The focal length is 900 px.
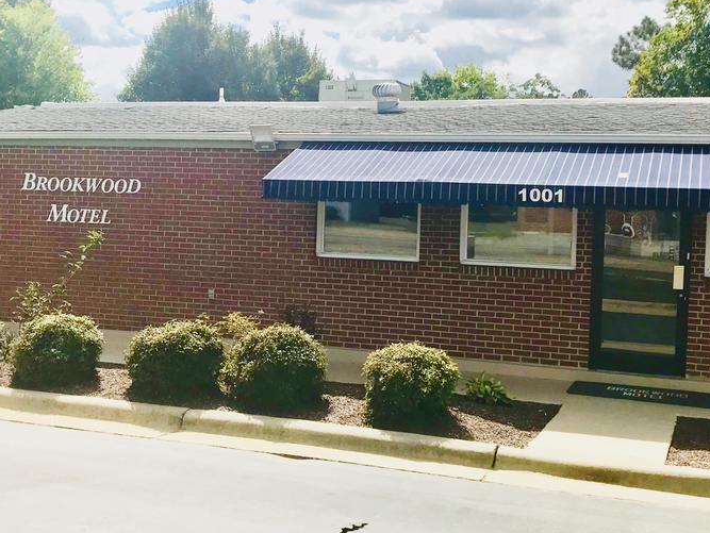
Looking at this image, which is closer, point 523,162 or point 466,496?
point 466,496

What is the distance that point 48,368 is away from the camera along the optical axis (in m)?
10.0

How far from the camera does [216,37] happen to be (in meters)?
56.9

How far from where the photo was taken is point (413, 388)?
851 cm

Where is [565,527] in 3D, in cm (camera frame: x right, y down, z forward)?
(150, 186, 641)

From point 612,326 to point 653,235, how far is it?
3.97 ft

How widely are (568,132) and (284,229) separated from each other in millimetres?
4017

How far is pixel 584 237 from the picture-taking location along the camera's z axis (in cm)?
1101

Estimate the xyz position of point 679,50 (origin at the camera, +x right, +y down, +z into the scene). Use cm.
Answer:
(1780, -1185, 4843)

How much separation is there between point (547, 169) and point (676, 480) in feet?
14.0

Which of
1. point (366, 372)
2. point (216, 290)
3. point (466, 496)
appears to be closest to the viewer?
point (466, 496)

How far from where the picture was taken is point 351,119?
45.2 feet

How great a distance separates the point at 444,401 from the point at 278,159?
5.10 m

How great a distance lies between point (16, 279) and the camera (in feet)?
45.6

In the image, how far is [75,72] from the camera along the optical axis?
49560 millimetres

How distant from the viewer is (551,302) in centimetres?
1114

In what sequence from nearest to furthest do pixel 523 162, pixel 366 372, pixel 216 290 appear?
pixel 366 372, pixel 523 162, pixel 216 290

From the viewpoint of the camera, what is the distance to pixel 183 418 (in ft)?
29.7

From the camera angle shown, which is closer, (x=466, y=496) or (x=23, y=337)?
(x=466, y=496)

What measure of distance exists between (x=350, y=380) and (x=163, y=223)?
12.9 feet

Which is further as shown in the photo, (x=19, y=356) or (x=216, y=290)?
(x=216, y=290)

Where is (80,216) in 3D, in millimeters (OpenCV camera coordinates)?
(-4063, -745, 13494)

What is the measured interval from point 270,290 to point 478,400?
152 inches
